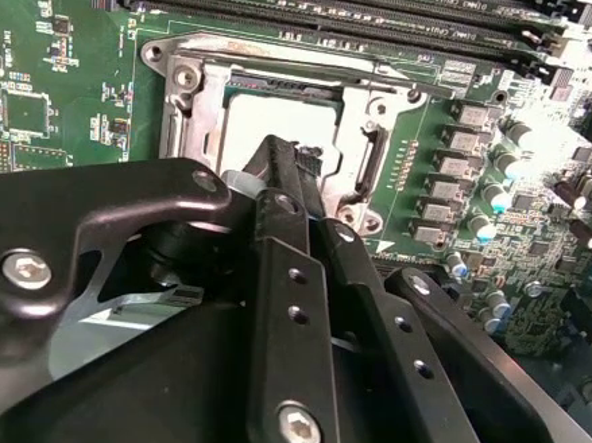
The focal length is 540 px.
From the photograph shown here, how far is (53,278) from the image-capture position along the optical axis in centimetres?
7.1

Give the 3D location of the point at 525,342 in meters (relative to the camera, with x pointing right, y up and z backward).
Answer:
(0.110, -0.058, -0.270)

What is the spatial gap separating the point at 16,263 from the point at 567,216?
0.726 feet

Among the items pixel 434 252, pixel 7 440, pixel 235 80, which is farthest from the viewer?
pixel 434 252

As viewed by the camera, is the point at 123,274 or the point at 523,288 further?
the point at 523,288

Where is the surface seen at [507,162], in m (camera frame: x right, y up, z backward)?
(0.080, 0.023, -0.209)

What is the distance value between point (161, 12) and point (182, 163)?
3.32 inches

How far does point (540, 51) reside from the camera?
0.588 ft

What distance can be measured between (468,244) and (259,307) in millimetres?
172

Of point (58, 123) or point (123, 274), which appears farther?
point (58, 123)

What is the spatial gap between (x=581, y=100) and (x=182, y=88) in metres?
0.147

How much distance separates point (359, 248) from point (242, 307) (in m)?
0.042

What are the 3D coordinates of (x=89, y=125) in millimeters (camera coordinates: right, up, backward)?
(-77, 36, -191)

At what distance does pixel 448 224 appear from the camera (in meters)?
0.229

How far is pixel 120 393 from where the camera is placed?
0.065m

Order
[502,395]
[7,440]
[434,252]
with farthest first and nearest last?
[434,252], [502,395], [7,440]

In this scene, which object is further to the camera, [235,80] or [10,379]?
[235,80]

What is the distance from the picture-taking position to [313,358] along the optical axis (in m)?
0.077

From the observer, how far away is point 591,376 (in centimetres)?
25.2

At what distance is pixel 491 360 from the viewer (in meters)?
0.107

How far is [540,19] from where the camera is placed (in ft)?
0.600

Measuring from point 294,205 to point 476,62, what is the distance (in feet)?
0.339

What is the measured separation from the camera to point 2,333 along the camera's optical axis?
66 mm
